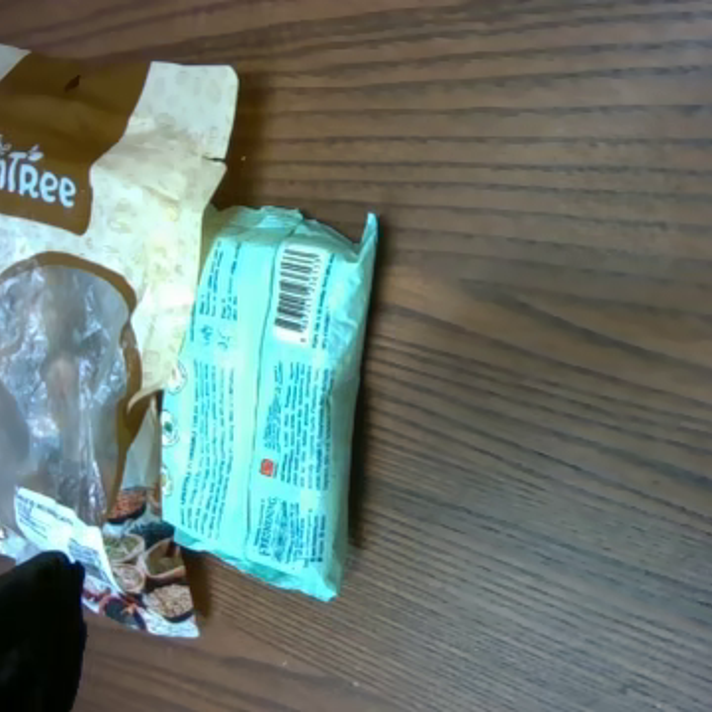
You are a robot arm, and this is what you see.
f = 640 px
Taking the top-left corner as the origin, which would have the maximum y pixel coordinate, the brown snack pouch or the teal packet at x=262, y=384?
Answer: the teal packet
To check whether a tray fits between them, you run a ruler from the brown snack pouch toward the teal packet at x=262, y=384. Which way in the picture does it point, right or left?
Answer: right
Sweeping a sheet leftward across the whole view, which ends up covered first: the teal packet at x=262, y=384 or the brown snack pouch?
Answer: the teal packet
